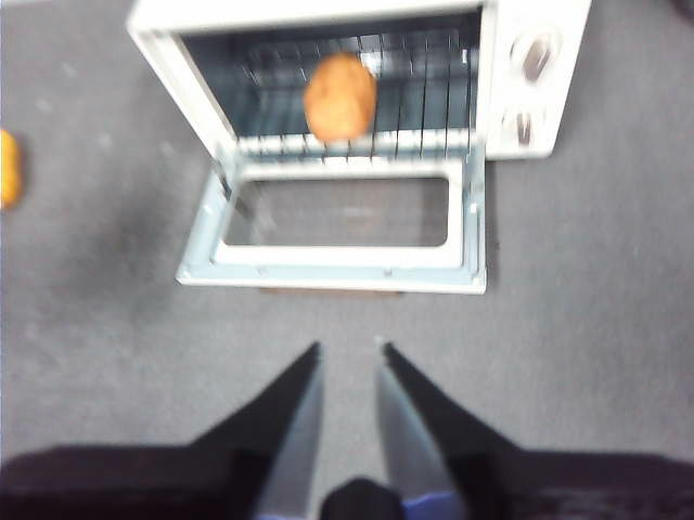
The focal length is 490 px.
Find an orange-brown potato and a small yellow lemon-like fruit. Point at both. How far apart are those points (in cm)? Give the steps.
Orange-brown potato: pixel (338, 96), depth: about 43.7 cm
Small yellow lemon-like fruit: pixel (7, 167), depth: about 61.4 cm
Offset in the image plane: about 42.3 cm
Depth offset = 61.4 - 43.7 = 17.7 cm
Total distance = sqrt(offset in the image plane^2 + depth offset^2) = sqrt(42.3^2 + 17.7^2) = 45.9 cm
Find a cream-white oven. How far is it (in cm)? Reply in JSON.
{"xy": [564, 33], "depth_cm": 36.9}
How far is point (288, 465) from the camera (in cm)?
8.5
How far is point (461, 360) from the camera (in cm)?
43.9
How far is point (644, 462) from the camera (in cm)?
5.8
